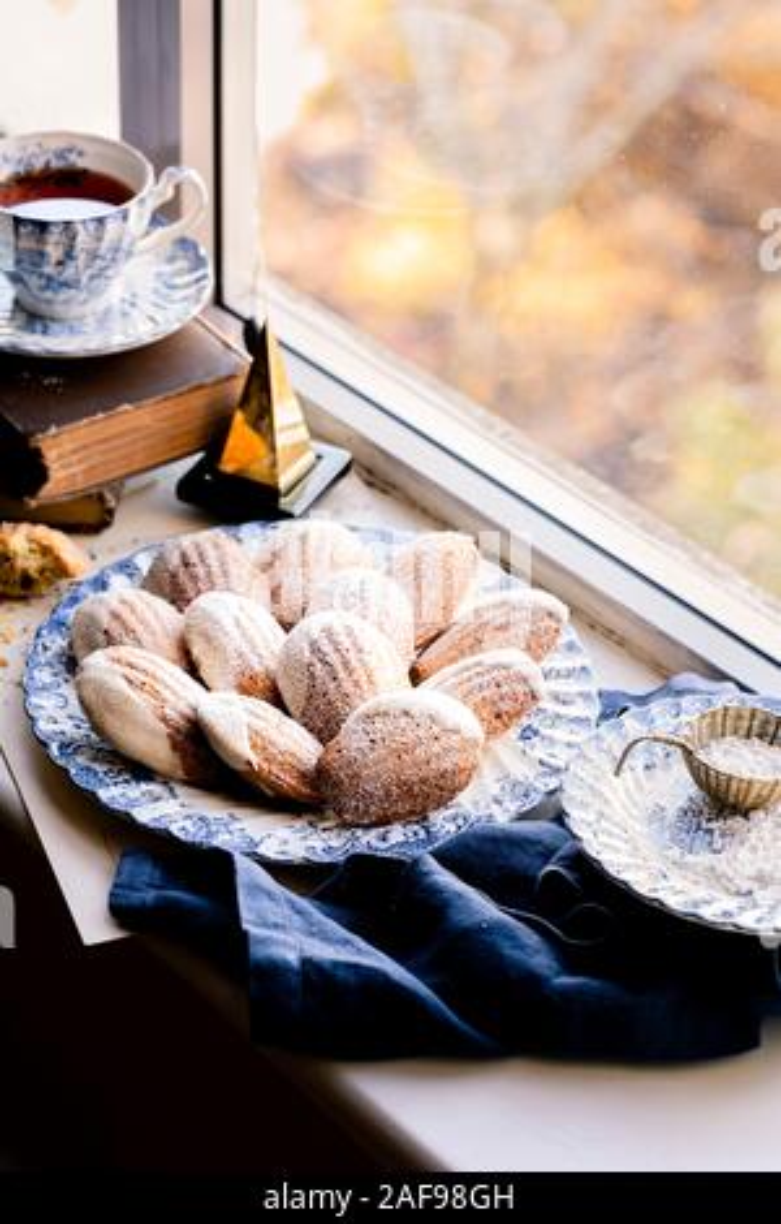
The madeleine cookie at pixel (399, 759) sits 137cm from the camera.
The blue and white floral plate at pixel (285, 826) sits 138cm from the camera.
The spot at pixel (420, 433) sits 167cm from the camera.
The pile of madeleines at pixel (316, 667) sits 141cm from the camera.
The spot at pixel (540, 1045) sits 129cm from the camera.
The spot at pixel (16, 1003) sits 167cm from the camera.
